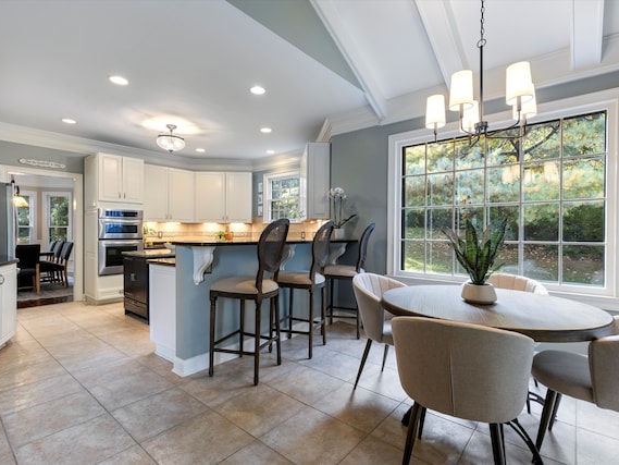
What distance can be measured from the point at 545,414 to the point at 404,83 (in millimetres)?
3246

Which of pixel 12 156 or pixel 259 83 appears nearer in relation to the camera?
pixel 259 83

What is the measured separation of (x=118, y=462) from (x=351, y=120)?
400cm

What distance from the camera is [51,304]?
16.0 ft

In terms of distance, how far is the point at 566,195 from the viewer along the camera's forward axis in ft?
9.39

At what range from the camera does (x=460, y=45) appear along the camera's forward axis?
9.59 ft

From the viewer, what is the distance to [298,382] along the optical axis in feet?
7.86

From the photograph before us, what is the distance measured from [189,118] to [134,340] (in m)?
2.81

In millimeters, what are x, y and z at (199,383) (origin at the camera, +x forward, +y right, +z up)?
(2361, -844, -1159)

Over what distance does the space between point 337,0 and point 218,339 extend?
10.3 feet

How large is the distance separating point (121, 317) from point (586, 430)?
188 inches

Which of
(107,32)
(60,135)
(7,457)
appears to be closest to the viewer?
(7,457)

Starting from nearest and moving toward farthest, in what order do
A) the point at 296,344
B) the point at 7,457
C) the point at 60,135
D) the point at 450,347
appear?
the point at 450,347, the point at 7,457, the point at 296,344, the point at 60,135

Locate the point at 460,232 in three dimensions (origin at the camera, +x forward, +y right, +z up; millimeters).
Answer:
(3481, 1689, 1)

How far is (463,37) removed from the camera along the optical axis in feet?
9.49

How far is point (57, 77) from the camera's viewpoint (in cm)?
301

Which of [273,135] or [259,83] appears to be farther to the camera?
[273,135]

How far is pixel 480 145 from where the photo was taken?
3.34m

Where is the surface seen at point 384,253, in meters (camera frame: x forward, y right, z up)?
(3.94, 0.95, -0.26)

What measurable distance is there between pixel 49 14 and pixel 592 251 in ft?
15.4

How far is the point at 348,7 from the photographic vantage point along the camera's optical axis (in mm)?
2723

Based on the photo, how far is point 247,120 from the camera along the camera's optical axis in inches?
167

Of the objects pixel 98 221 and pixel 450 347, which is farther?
pixel 98 221
